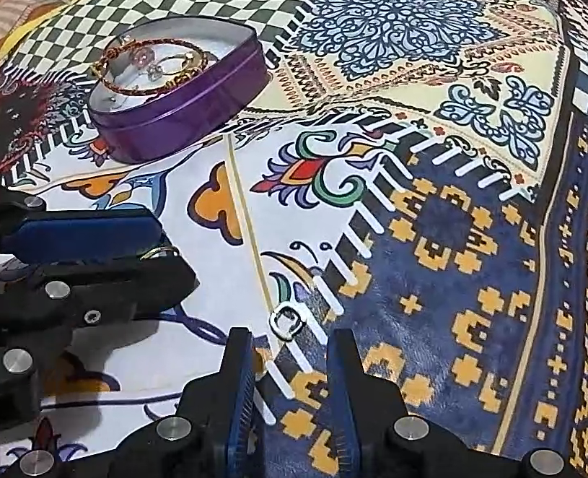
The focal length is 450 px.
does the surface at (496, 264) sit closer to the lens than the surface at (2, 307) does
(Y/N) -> N
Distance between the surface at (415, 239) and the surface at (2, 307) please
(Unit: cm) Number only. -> 12.5
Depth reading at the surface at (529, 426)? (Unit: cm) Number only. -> 10.5
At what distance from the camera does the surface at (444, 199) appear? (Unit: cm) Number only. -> 15.6
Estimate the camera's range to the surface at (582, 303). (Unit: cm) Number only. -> 13.6
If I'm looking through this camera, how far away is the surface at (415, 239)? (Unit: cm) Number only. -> 14.4
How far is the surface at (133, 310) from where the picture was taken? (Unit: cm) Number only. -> 12.7
